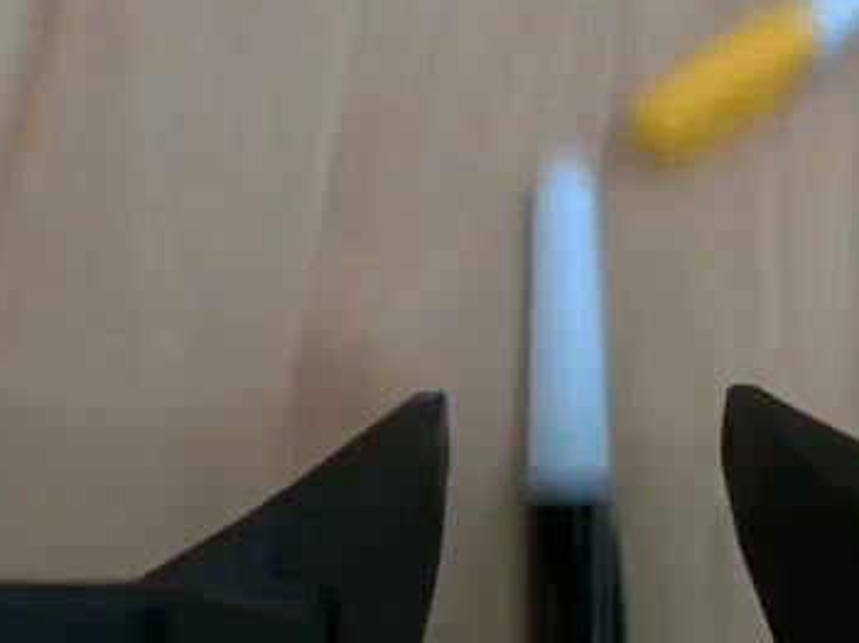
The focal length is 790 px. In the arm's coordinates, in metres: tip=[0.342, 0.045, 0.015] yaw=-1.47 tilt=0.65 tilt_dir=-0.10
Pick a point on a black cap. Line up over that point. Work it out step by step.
Black cap: at (575, 604)
Going straight down, the gripper lands at: (557, 426)
Gap right in the picture ≈ 0.002 m
Gap up in the picture ≈ -0.025 m
Picture right, in the arm's axes = (cos(yaw), sin(yaw)) = (cos(-1.47), sin(-1.47)) = (0.101, -0.995)
Picture up, in the arm's axes = (-sin(yaw), cos(yaw)) = (0.995, 0.101)
Move = gap right × picture right + gap up × picture up = 0.002 × (0.101, -0.995) + (-0.025) × (0.995, 0.101) = (-0.025, -0.005) m
Goal = tip + move = (0.342, 0.045) + (-0.025, -0.005) = (0.317, 0.040) m
Length of the move = √((-0.025)² + (-0.005)²) = 0.025 m
Lined up already (within 0.02 m)? 0.025 ≥ 0.02, so no
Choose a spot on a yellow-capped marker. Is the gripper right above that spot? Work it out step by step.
Yellow-capped marker: at (791, 40)
Going straight down, the gripper lands at: (557, 426)
Gap right in the picture ≈ 0.044 m
Gap up in the picture ≈ 0.072 m
Picture right, in the arm's axes = (cos(yaw), sin(yaw)) = (cos(-1.47), sin(-1.47)) = (0.101, -0.995)
Picture up, in the arm's axes = (-sin(yaw), cos(yaw)) = (0.995, 0.101)
Move = gap right × picture right + gap up × picture up = 0.044 × (0.101, -0.995) + 0.072 × (0.995, 0.101) = (0.076, -0.037) m
Goal = tip + move = (0.342, 0.045) + (0.076, -0.037) = (0.418, 0.008) m
Length of the move = √(0.076² + (-0.037)²) = 0.085 m
Lined up (within 0.02 m)? 0.085 ≥ 0.02, so no
